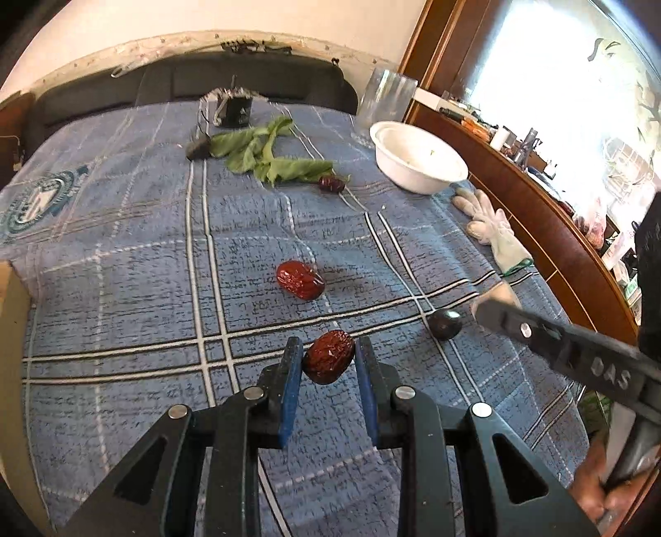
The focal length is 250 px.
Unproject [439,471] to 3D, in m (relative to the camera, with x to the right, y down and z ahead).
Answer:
(0.027, 0.048, 0.045)

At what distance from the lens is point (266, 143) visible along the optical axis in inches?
11.47

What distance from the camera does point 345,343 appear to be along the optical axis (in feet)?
0.395

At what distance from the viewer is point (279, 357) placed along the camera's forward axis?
13.8 cm

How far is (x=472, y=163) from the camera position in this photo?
65.4cm

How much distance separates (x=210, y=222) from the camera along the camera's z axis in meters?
0.177

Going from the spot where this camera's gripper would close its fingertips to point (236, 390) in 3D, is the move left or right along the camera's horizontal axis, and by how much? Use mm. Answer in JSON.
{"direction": "left", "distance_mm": 49}

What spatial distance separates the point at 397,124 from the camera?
0.335 metres

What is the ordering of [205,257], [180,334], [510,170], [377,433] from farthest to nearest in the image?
[510,170]
[205,257]
[180,334]
[377,433]

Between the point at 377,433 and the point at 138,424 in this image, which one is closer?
the point at 377,433

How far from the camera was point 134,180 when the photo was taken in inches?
7.68

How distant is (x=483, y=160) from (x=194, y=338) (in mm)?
825

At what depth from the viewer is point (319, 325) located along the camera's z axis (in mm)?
158

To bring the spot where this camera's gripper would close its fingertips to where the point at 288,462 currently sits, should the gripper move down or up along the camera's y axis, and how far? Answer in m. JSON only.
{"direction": "down", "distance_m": 0.057}

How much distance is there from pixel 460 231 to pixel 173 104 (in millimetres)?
573

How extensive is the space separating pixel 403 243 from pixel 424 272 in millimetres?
33

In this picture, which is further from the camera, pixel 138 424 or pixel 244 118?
pixel 244 118

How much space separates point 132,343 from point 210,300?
5.8 centimetres

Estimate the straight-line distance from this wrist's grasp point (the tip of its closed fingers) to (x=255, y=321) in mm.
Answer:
48

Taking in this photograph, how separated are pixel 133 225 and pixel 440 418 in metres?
0.235

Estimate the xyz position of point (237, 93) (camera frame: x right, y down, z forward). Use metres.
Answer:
(-0.141, -0.285, 0.297)

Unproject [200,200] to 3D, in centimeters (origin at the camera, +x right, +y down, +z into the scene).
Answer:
(-10.9, -6.5, 18.8)

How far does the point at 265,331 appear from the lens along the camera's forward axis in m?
0.145

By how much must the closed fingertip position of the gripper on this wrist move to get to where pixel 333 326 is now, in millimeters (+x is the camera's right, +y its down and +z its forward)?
(3, -4, 30)

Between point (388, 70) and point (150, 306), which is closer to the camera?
point (150, 306)

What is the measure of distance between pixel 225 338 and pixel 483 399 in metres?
0.185

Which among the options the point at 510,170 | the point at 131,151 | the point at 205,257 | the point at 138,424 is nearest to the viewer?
the point at 138,424
